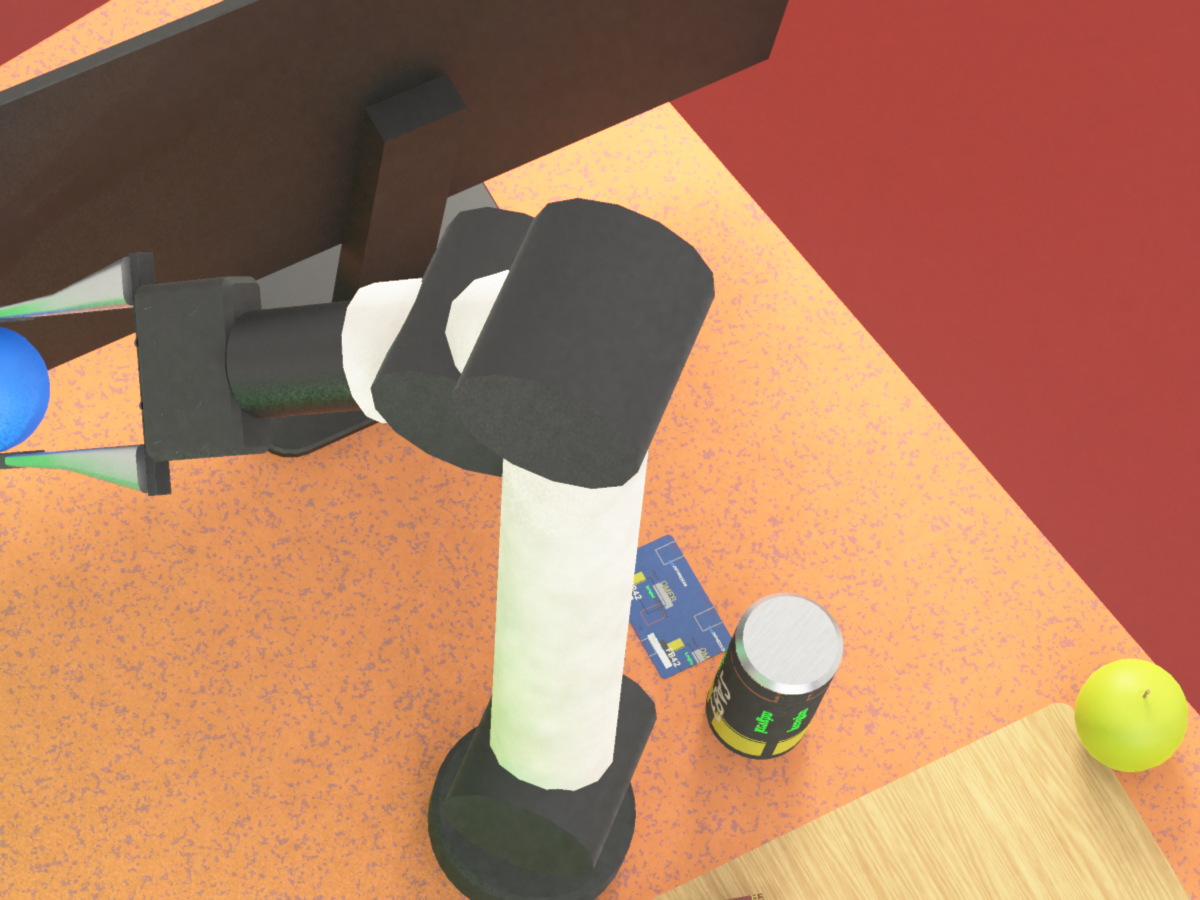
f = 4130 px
For this image, determine the depth of the monitor near [321, 142]. Tell me briefly.
The monitor near [321, 142] sits about 2.44 meters away.
How far back from the lens is the card near [673, 610]? Tell me briefly.
Its depth is about 2.62 meters.
Work out how far the can near [773, 676] is from the camera's viewpoint. Tell me briefly.
Estimated at 2.48 meters.
